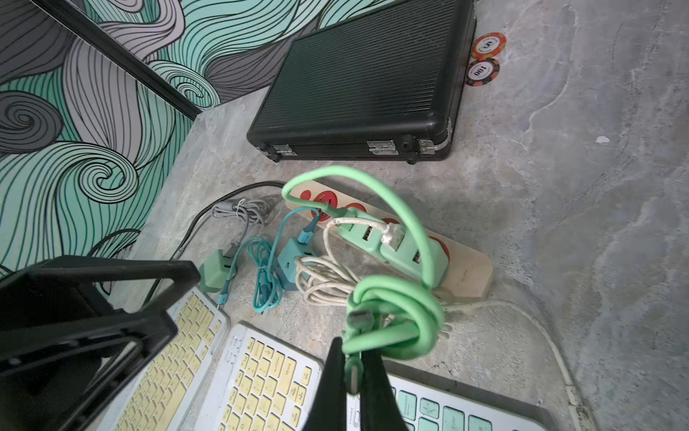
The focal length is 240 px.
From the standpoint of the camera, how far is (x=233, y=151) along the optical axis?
19.99 inches

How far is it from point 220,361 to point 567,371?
346mm

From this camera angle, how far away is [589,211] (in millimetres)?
199

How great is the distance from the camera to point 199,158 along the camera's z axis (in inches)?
22.27

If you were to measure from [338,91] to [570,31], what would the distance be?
0.268 metres

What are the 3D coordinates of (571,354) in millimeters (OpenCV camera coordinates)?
(156, 93, 171)

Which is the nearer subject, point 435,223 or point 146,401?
point 435,223

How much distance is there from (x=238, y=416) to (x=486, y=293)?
28.1cm

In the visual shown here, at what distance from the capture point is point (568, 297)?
0.184 m

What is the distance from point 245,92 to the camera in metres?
0.635

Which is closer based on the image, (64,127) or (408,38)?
(408,38)

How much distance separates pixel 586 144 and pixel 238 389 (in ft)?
1.386

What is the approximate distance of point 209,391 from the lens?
0.954 ft

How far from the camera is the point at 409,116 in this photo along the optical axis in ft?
0.787

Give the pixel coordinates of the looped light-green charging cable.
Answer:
(395, 317)

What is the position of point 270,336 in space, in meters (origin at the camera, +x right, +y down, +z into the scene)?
(-0.096, 0.137, 0.289)

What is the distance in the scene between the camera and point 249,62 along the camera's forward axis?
55.7 cm

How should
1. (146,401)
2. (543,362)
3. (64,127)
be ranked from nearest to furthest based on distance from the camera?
(543,362), (146,401), (64,127)
